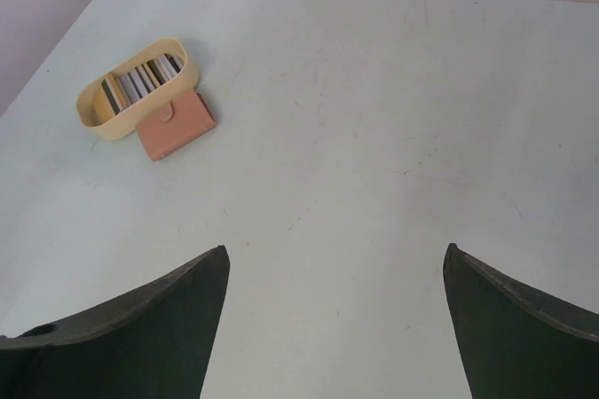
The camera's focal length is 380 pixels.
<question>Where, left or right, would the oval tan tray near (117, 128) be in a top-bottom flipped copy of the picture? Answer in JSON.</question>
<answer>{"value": "left"}</answer>
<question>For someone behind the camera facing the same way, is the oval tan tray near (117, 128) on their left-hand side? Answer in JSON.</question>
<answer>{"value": "yes"}</answer>
